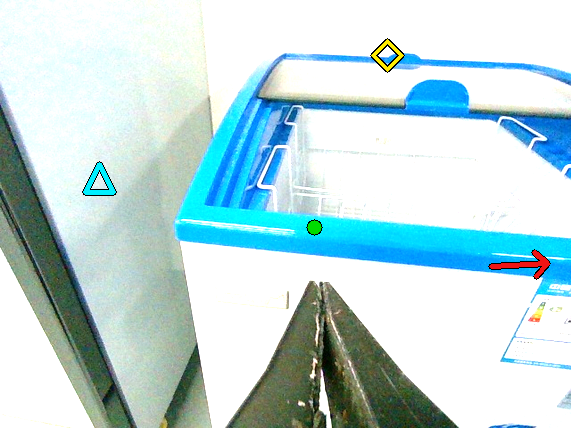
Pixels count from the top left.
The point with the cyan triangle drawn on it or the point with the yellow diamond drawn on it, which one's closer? point with the cyan triangle drawn on it
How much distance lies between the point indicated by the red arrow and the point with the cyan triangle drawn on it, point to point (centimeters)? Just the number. 52.1
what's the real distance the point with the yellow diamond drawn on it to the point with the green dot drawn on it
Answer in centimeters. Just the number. 61.8
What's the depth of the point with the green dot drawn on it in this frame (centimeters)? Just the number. 29.4
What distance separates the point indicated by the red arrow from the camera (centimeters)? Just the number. 27.6
